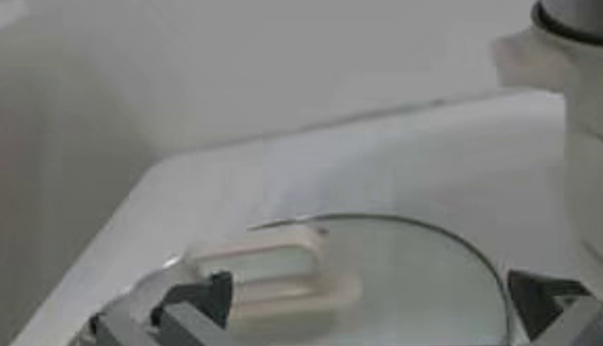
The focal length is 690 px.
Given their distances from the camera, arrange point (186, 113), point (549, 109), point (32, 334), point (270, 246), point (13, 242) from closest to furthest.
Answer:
point (270, 246), point (32, 334), point (549, 109), point (186, 113), point (13, 242)

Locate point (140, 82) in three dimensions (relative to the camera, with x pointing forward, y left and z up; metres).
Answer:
(0.782, 0.181, 0.103)

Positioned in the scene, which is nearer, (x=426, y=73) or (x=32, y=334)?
(x=32, y=334)

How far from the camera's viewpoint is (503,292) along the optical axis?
15.89 inches

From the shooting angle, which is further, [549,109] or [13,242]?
[13,242]

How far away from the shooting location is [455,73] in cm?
73.4

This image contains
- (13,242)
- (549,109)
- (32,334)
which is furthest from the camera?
(13,242)

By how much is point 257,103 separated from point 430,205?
29.8 centimetres

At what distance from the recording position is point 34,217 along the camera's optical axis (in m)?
0.87

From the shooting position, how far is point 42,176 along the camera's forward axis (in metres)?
0.85

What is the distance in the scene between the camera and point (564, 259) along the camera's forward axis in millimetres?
430

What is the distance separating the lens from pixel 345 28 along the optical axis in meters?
0.73

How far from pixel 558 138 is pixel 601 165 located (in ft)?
0.81

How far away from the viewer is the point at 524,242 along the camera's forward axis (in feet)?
1.51

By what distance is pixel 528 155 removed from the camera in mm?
580

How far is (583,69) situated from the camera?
344 millimetres

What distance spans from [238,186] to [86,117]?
0.806 ft

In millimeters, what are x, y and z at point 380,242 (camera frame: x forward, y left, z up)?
(499, -58, -49)

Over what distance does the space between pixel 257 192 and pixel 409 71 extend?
0.729 ft

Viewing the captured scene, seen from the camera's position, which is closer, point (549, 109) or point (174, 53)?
point (549, 109)

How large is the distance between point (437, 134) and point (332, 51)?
0.500 feet

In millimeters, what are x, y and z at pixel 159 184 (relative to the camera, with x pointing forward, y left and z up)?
(730, 147, -11)

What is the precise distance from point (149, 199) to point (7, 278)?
1.071 feet
